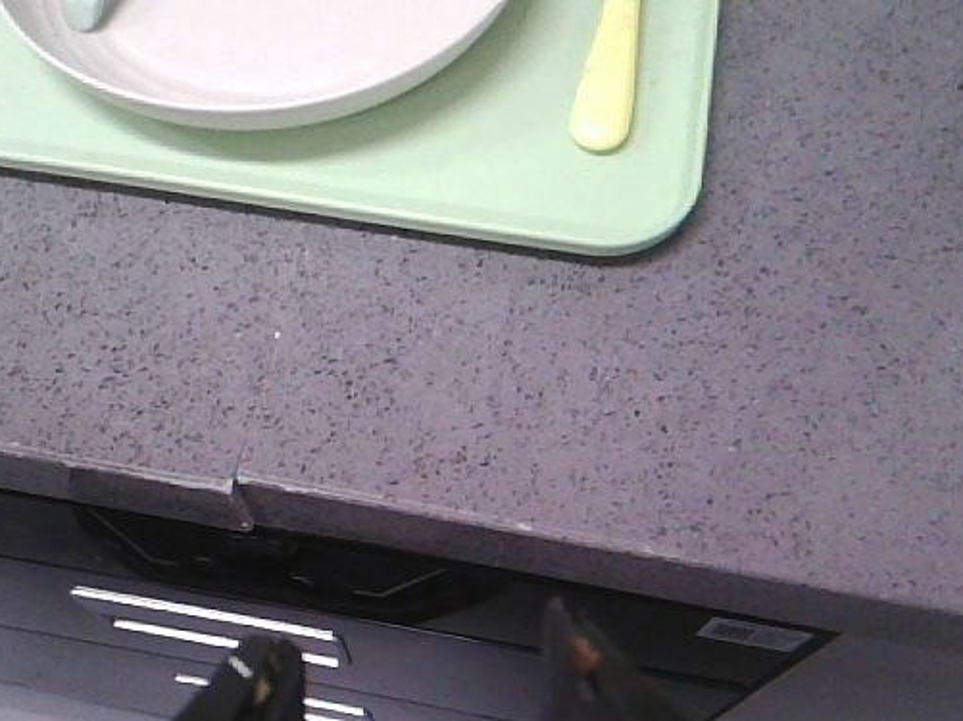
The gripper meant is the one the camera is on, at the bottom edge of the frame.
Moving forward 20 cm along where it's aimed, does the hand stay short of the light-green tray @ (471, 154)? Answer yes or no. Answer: Yes
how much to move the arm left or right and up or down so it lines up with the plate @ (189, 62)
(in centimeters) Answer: left: 9.1, up: 7.8
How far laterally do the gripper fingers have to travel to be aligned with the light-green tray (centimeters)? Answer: right: 2.3
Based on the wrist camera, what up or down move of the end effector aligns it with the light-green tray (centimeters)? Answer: up: 4.5
